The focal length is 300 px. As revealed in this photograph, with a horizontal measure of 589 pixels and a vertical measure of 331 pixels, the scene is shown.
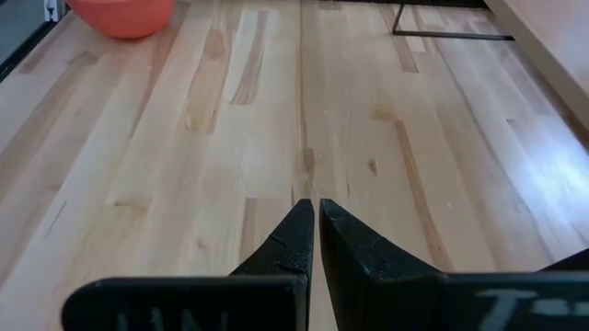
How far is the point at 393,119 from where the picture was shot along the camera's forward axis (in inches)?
14.09

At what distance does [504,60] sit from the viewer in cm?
44.4

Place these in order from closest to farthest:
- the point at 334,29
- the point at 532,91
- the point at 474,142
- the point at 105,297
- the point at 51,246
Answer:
the point at 105,297, the point at 51,246, the point at 474,142, the point at 532,91, the point at 334,29

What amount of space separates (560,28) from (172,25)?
470 mm

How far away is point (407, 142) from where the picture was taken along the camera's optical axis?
1.106 feet

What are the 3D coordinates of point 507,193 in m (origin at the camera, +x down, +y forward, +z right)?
(0.027, 0.301, 0.216)

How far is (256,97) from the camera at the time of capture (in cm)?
37.1

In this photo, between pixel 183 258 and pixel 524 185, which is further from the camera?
pixel 524 185

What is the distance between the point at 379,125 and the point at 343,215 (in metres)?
0.281

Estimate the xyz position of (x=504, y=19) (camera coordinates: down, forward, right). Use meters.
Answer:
(-0.115, 0.234, 0.166)

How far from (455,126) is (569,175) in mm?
123

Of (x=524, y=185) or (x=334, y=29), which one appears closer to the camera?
(x=524, y=185)

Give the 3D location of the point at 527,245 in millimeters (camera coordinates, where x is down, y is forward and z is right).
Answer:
(71, 268, 211)

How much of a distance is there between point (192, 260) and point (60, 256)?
0.108 meters

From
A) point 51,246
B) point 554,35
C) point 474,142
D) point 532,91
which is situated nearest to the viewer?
point 554,35

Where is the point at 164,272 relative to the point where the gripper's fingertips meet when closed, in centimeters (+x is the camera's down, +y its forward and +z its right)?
(6.7, 13.2, -11.5)

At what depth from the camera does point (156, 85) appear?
376 millimetres

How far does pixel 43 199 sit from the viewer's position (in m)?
0.274

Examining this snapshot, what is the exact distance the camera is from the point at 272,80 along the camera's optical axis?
1.288ft

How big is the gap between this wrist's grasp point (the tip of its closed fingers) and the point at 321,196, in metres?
0.183

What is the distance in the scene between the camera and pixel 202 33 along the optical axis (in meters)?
0.454

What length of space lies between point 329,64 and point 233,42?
14.6cm

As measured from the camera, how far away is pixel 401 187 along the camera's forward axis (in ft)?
0.987

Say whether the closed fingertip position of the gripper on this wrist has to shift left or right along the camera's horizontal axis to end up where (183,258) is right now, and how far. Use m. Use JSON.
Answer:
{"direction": "left", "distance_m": 0.102}

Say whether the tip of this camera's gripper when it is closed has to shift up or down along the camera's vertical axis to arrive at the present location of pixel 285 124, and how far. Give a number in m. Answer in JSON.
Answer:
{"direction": "up", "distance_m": 0.067}

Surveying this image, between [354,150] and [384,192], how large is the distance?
58 mm
